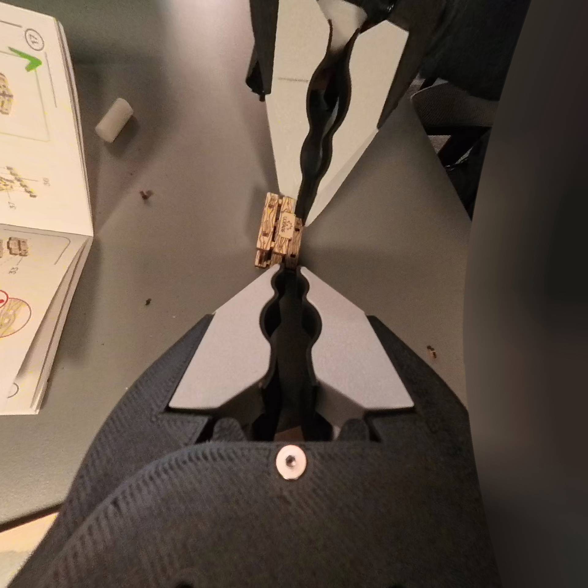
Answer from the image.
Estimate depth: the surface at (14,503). about 101 mm
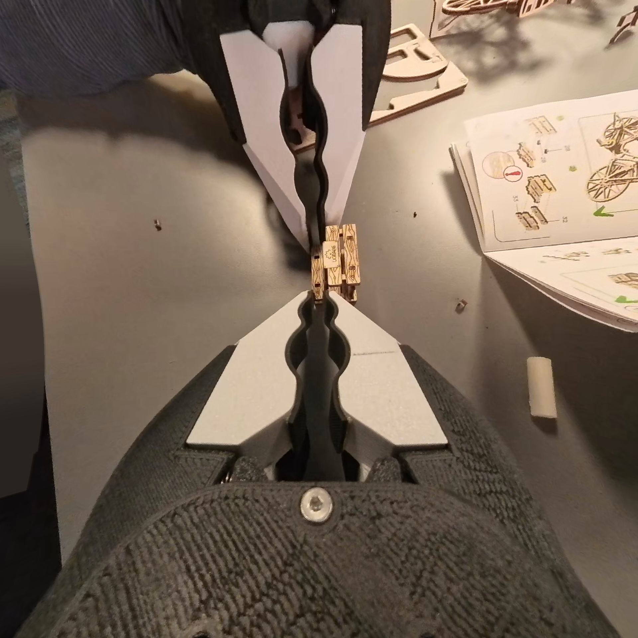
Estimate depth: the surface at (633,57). about 197 mm
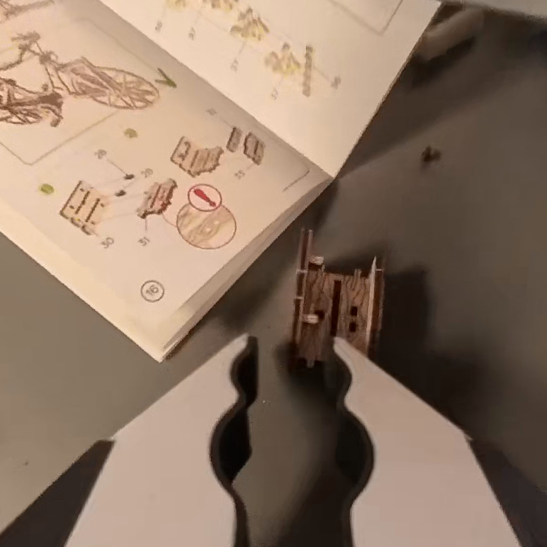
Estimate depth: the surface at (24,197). about 159 mm
